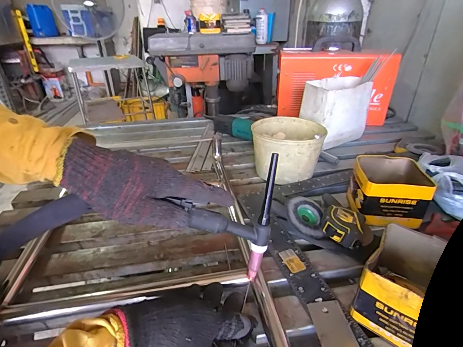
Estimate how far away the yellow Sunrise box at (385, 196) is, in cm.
55.6
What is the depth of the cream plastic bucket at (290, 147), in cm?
68.6
